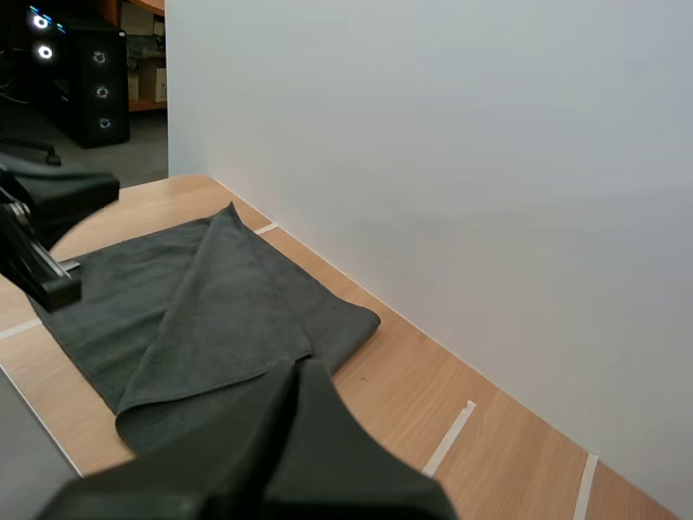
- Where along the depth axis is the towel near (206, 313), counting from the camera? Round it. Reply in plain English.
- 56 cm from the camera.
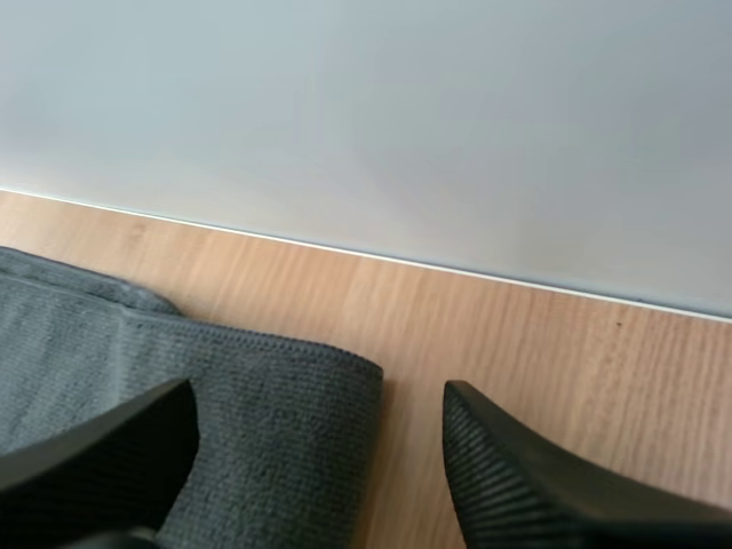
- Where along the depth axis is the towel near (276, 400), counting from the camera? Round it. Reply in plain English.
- 13 cm from the camera.
